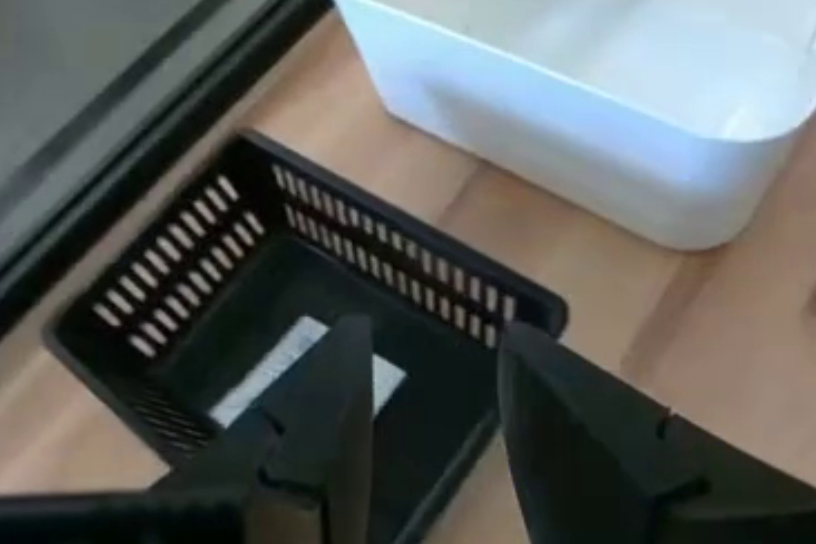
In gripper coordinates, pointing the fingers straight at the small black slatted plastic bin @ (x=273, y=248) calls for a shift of 6 centimetres to the left and 6 centimetres down.
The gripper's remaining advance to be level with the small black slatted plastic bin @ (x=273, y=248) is 20 centimetres.
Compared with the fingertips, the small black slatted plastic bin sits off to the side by 6 centimetres to the left.
